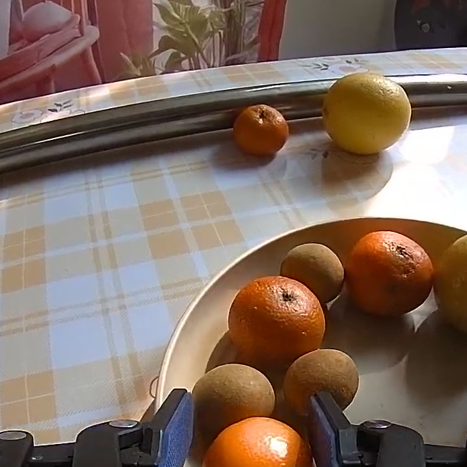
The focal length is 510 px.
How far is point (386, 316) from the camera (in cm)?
21.7
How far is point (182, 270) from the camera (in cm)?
24.6
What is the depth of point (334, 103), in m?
0.302
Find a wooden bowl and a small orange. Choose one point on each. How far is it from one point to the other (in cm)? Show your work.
Wooden bowl: pixel (430, 378), depth ~ 19.5 cm
Small orange: pixel (388, 272), depth ~ 20.3 cm
Offset in the image plane ~ 4.7 cm
Depth offset = 20.3 - 19.5 = 0.8 cm
Straight-line distance = sqrt(offset in the image plane**2 + depth offset**2) = sqrt(4.7**2 + 0.8**2) = 4.8 cm
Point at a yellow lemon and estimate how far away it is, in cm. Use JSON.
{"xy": [365, 110], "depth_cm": 29.5}
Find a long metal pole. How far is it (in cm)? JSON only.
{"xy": [114, 128], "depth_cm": 31.1}
